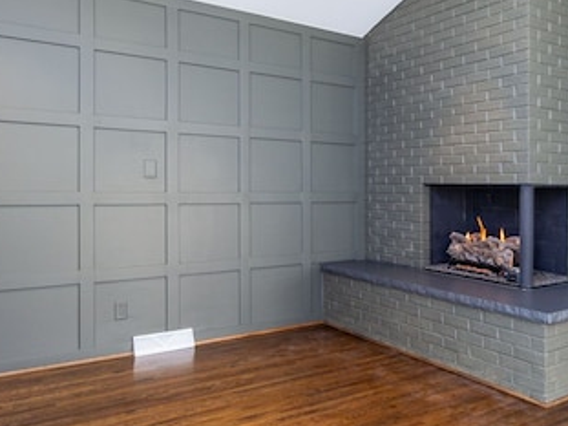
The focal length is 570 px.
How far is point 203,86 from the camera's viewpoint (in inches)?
170

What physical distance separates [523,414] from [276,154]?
8.92 ft

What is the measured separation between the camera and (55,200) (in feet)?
12.8

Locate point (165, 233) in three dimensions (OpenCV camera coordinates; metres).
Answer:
(-0.81, 0.14, 4.23)

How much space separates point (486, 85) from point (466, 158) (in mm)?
526

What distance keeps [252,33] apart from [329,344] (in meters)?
2.44

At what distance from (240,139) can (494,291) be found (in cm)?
223

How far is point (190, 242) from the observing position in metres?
4.32

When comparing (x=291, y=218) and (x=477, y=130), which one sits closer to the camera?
(x=477, y=130)

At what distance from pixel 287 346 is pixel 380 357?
28.8 inches

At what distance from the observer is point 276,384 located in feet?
11.2

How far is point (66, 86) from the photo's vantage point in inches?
154

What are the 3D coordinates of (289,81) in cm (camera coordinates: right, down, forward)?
(6, -107, 464)

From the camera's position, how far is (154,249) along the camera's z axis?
4195 mm

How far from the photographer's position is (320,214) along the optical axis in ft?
15.9

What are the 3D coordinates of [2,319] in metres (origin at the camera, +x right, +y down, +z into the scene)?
(-1.66, 0.64, 3.80)

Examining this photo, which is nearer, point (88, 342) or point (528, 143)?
point (528, 143)

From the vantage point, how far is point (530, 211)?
341 cm

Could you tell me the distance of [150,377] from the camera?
3.68 metres

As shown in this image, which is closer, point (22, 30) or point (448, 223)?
point (22, 30)

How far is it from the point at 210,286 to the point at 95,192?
104 cm
